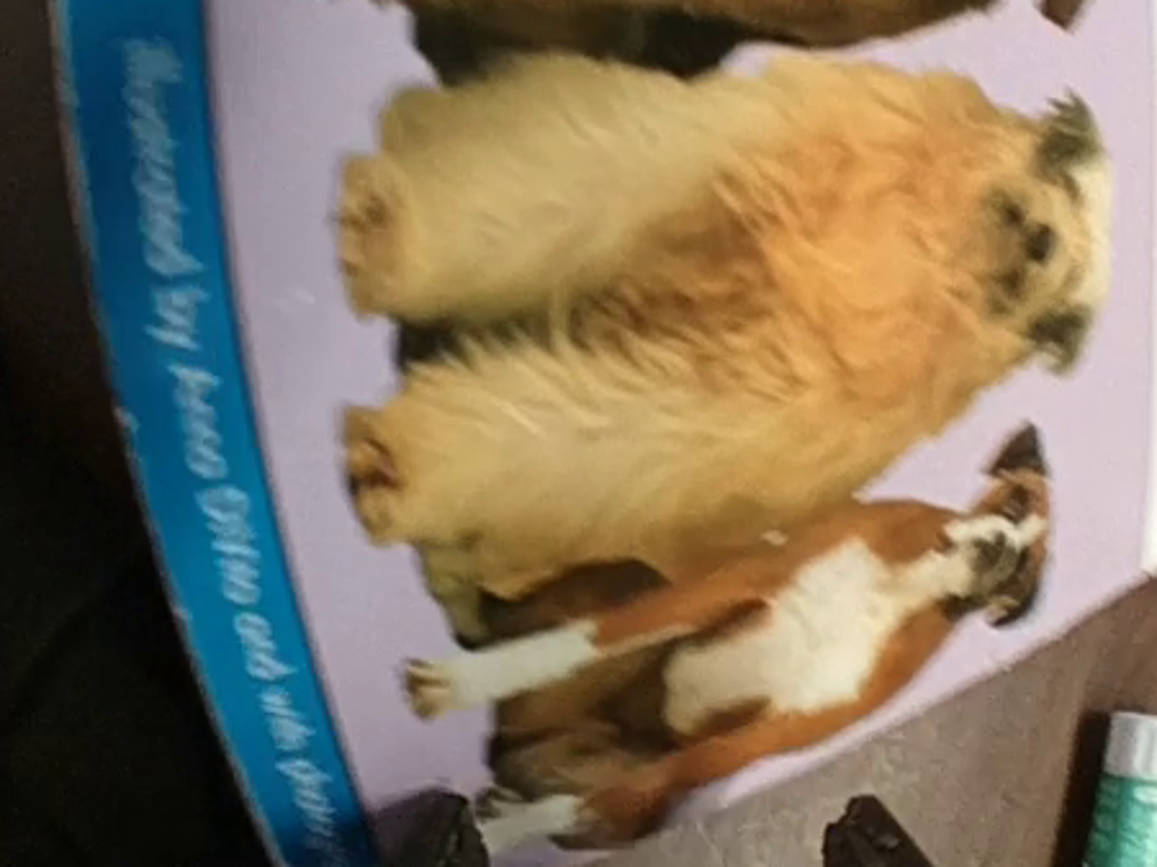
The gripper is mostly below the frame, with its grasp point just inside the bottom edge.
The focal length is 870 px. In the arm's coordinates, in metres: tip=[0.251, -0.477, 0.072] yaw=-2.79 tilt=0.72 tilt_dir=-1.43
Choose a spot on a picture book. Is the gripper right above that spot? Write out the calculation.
Picture book: pixel (703, 263)
Going straight down, the gripper lands at: (632, 809)
Gap right in the image ~ 0.001 m
Gap up in the image ~ 0.065 m
Image right, in the arm's axes = (cos(yaw), sin(yaw)) = (cos(-2.79), sin(-2.79)) = (-0.939, -0.344)
Image up, in the arm's axes = (-sin(yaw), cos(yaw)) = (0.344, -0.939)
Move = gap right * image right + gap up * image up = 0.001 * (-0.939, -0.344) + 0.065 * (0.344, -0.939) = (0.021, -0.061) m
New position = tip + move = (0.251, -0.477) + (0.021, -0.061) = (0.272, -0.538) m
Length of the move = sqrt(0.021**2 + (-0.061)**2) = 0.065 m
Lined up (within 0.02 m)? 0.065 >= 0.02, so no
